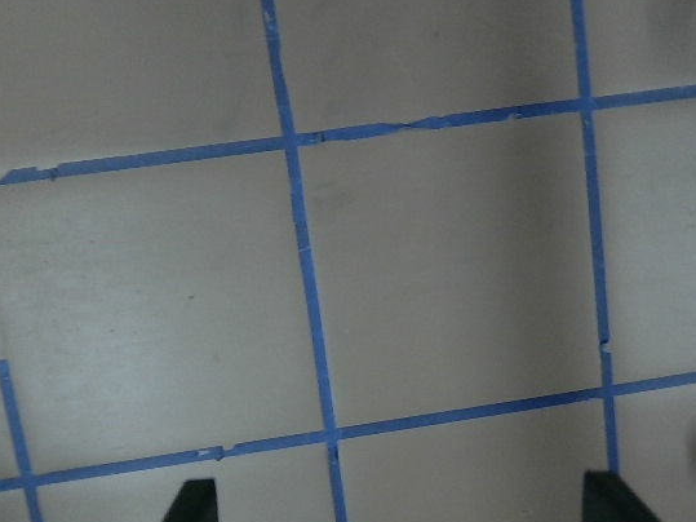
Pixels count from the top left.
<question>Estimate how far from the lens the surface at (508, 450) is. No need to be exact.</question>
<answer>Approximately 0.51 m.</answer>
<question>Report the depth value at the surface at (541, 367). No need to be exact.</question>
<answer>Approximately 0.50 m.</answer>
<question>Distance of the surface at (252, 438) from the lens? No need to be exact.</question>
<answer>Approximately 0.49 m.</answer>
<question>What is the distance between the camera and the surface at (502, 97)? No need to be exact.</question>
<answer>Approximately 0.48 m.</answer>
